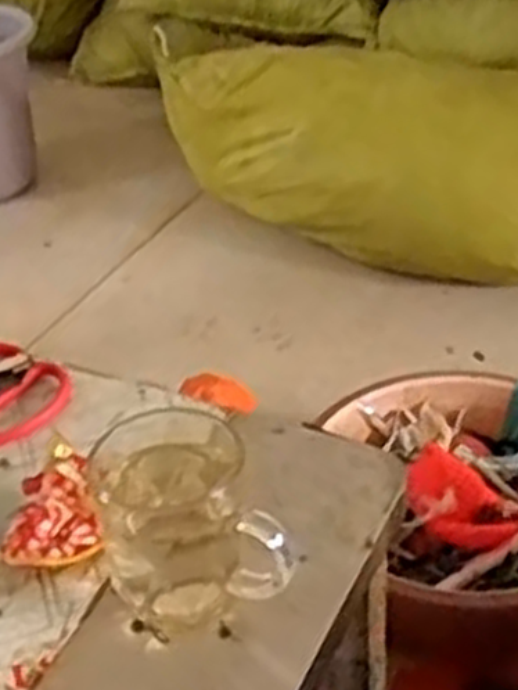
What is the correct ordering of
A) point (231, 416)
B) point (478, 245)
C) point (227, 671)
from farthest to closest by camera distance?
point (478, 245), point (231, 416), point (227, 671)

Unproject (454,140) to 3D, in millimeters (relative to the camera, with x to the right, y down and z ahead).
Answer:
(260, -271, 1423)

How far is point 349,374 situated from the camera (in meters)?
1.437

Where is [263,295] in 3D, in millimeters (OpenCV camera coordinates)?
(7, -71, 1567)

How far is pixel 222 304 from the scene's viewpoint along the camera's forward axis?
5.083ft

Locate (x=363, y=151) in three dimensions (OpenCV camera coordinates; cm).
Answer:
(14.5, -26.8, 149.5)

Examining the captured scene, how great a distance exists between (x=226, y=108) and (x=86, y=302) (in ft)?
1.123

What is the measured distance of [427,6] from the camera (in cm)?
173.2

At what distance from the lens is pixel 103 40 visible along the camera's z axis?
2222 mm

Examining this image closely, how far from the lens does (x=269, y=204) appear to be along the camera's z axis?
1634mm

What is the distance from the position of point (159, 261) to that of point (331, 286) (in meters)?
0.261

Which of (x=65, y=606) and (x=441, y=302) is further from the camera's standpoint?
(x=441, y=302)

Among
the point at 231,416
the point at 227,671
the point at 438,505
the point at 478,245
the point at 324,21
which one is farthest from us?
the point at 324,21

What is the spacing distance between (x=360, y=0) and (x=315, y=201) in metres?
0.454

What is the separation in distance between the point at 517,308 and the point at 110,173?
0.803m

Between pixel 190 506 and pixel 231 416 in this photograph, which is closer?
pixel 190 506

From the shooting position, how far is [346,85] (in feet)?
4.748

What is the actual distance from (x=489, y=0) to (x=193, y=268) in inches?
24.75

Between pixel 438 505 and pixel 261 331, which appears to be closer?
pixel 438 505

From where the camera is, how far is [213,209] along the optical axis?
1.693m

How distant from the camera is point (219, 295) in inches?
61.43

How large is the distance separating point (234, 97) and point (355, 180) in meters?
0.207

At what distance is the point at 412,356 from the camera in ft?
4.796
